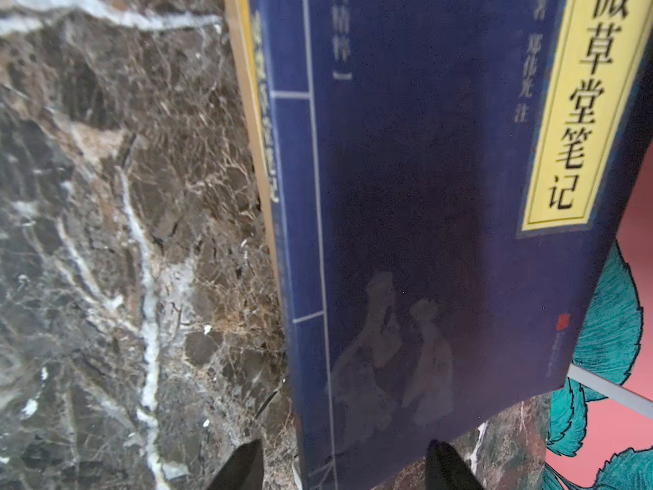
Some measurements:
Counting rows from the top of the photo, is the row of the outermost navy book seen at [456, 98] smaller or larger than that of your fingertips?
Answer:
Smaller.
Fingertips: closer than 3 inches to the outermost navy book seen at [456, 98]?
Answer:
No.
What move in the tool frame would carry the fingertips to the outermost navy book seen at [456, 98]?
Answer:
Right 1.4 inches, up 3.4 inches, forward 1.8 inches.
